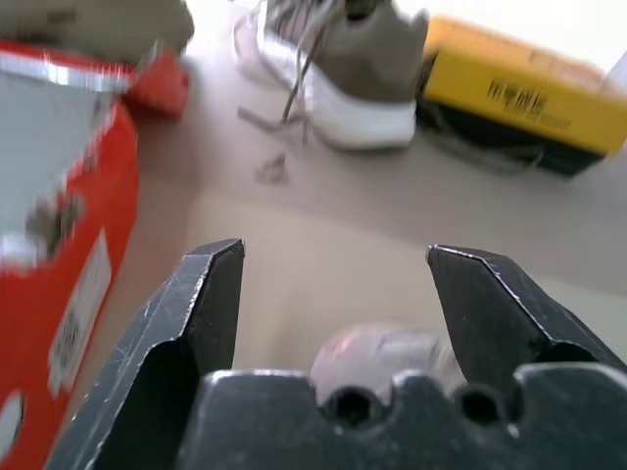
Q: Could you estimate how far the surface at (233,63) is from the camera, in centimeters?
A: Looks like 28.7 cm.
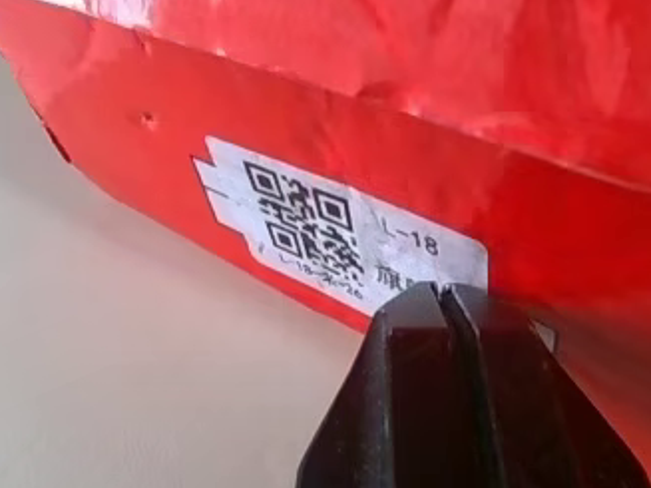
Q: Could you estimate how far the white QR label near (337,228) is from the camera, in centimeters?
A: Looks like 10.8 cm.
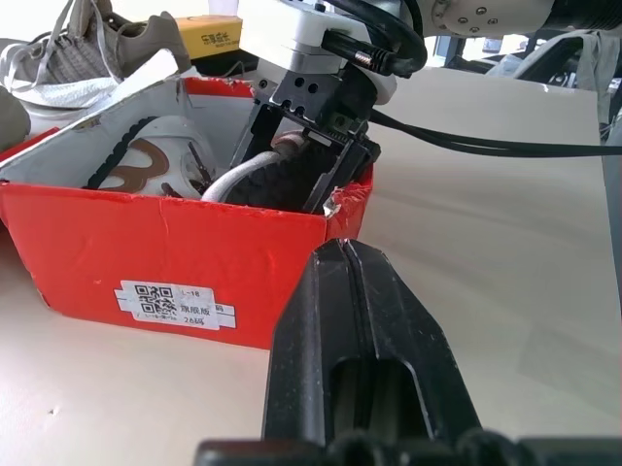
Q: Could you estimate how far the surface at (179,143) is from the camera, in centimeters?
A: Looks like 24.1 cm.
